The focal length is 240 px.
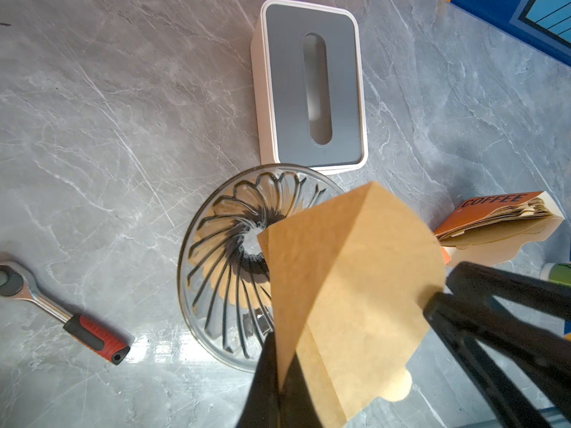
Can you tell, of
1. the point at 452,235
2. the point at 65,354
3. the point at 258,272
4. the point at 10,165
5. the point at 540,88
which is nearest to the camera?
the point at 258,272

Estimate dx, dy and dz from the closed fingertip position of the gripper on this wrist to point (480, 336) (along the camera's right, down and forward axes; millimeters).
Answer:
(73, -9, -7)

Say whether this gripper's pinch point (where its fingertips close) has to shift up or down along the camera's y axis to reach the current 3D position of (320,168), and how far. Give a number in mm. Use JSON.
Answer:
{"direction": "up", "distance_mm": 98}

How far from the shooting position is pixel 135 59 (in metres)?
0.266

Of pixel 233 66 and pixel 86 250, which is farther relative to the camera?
pixel 233 66

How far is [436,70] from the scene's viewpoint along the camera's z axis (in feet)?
1.377

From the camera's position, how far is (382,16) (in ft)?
1.243

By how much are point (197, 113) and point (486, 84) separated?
0.530 metres

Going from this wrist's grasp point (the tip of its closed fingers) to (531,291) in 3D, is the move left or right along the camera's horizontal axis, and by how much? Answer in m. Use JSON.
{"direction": "right", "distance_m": 0.094}

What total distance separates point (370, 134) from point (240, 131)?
0.668 feet

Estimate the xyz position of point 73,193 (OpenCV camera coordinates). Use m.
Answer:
(-0.227, -0.021, 0.249)

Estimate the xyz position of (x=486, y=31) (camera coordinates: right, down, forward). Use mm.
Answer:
(380, -323, 460)

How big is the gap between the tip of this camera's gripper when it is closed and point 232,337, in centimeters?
5.1

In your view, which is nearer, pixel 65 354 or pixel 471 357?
pixel 471 357

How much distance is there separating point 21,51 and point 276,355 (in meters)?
0.363

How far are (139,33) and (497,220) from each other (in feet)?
1.729

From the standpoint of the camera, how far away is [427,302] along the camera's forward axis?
10.6 cm

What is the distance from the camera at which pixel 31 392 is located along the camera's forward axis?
9.53 inches

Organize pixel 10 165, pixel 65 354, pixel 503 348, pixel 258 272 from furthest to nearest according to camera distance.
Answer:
1. pixel 65 354
2. pixel 10 165
3. pixel 258 272
4. pixel 503 348

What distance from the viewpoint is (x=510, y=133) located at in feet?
1.601

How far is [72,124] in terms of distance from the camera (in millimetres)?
247

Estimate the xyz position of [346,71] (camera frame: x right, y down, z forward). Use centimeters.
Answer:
(7.3, -16.2, 29.1)

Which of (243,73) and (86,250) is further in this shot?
(243,73)

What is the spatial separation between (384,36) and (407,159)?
0.185 meters

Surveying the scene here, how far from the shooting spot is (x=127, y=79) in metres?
0.264

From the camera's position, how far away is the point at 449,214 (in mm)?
436

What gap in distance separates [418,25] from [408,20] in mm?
21
